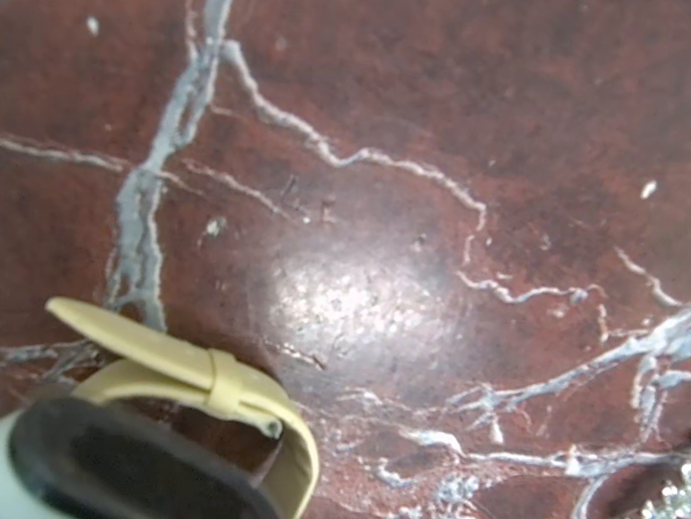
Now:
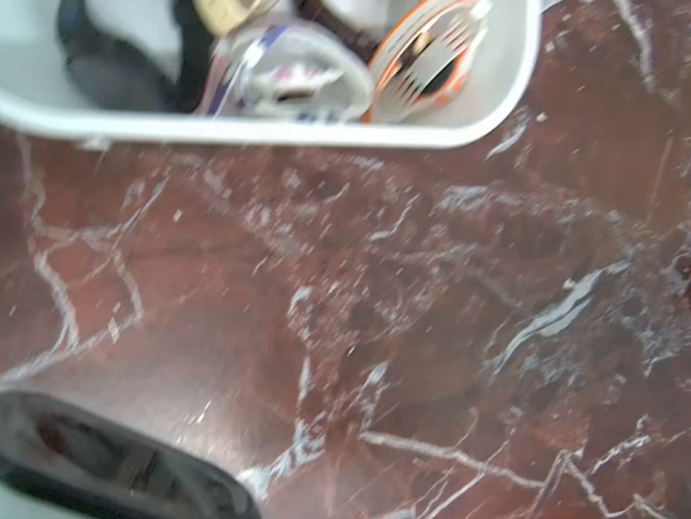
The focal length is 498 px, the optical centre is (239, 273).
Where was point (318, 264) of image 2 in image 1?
out of view
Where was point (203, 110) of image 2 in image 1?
out of view
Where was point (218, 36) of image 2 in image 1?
out of view
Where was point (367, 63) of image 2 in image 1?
out of view
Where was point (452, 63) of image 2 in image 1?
out of view
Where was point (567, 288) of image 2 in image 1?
out of view
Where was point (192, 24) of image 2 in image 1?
out of view
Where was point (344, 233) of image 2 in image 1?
out of view
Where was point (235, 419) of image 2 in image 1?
out of view
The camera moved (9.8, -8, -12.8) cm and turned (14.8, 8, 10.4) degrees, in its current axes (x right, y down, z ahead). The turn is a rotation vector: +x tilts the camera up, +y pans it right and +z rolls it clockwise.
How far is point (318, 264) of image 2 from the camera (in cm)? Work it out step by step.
Same point in image 1: out of view, so can't triangulate
Estimated depth ≈ 26.3 cm
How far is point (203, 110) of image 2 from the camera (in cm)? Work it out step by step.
Same point in image 1: out of view, so can't triangulate
Estimated depth ≈ 21.2 cm
